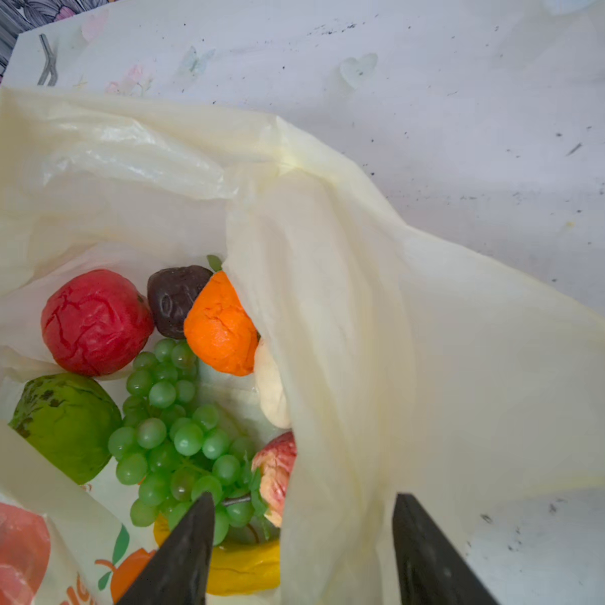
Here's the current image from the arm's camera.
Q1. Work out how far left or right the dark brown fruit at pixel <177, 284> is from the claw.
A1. Should be 3.5 inches to the left.

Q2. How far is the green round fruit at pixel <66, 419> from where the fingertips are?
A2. Looks like 7.5 inches.

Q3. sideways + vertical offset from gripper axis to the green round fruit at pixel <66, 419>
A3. It's 5.8 inches to the left and 2.4 inches down.

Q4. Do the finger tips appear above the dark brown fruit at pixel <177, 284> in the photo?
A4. No.

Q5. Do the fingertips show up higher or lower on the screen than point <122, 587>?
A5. In the frame, the fingertips appear higher than point <122, 587>.

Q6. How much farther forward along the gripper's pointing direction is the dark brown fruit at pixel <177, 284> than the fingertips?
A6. The dark brown fruit at pixel <177, 284>: 6.7 inches.

